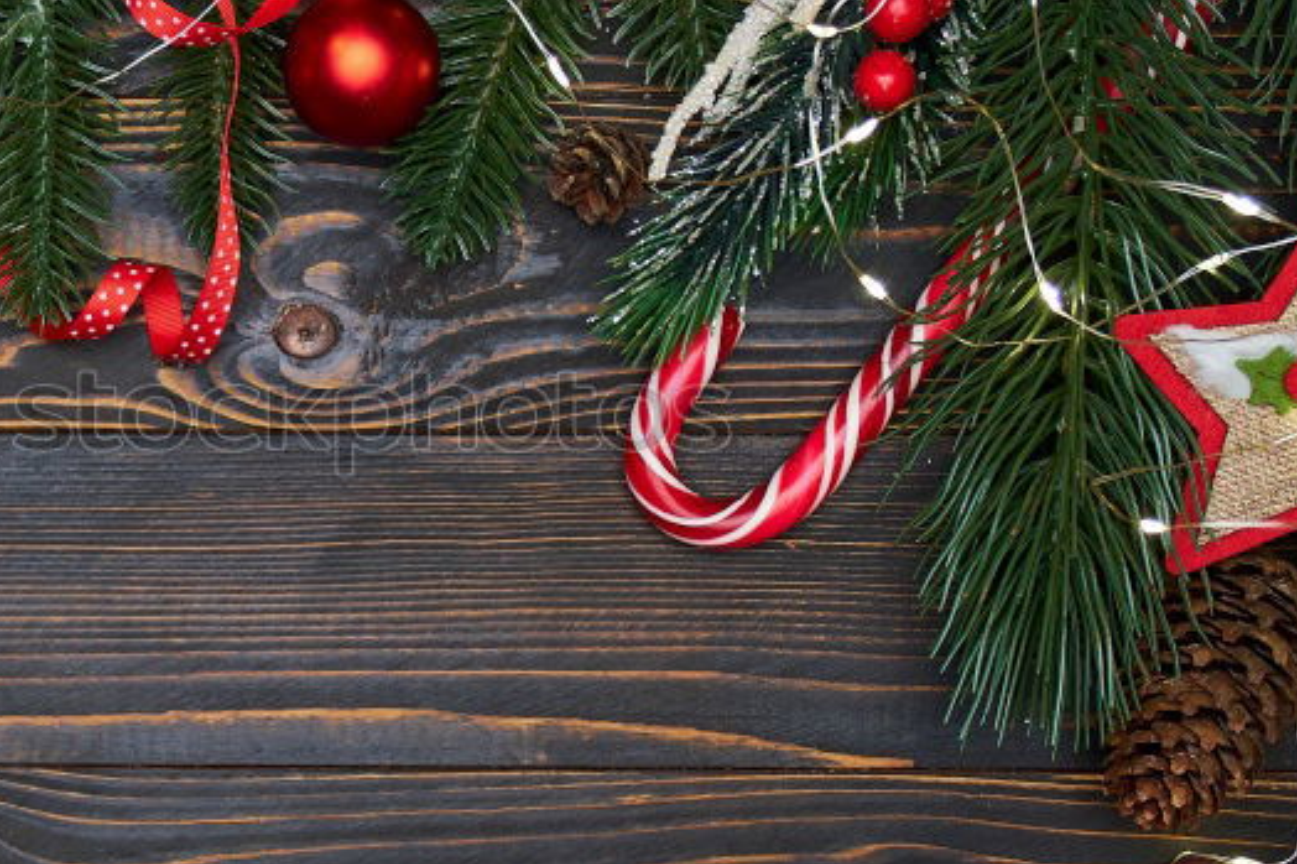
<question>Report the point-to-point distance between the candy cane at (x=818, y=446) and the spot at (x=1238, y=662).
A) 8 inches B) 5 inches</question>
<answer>B</answer>
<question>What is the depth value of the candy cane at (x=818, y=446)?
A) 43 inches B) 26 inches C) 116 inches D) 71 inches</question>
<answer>B</answer>
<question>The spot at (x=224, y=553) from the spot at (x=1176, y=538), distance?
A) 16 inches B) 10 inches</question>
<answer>B</answer>
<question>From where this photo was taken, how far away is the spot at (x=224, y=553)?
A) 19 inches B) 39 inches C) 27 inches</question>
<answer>C</answer>
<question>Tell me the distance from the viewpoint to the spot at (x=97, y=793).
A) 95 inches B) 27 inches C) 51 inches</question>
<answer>B</answer>
